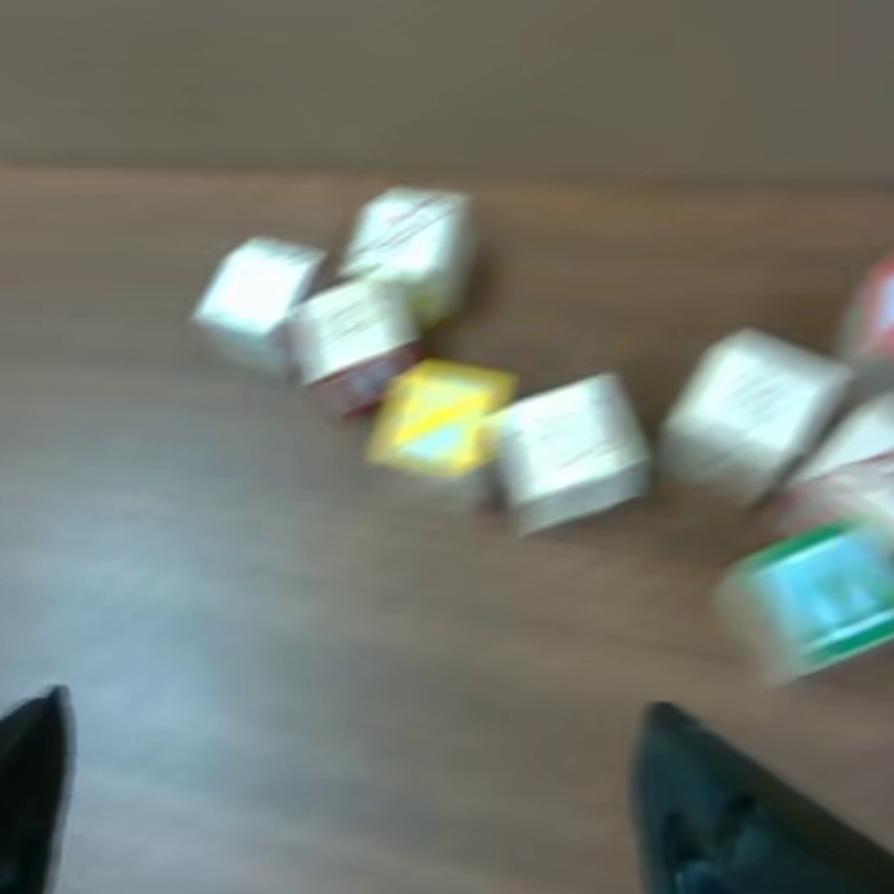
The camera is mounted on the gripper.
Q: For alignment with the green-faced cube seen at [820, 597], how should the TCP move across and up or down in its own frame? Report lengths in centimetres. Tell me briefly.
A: You'd move 11.4 centimetres to the right and 4.4 centimetres down.
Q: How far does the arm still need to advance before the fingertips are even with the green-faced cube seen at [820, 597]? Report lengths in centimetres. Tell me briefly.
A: That'd be 9.2 centimetres.
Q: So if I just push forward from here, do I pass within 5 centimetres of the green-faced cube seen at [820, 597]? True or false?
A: false
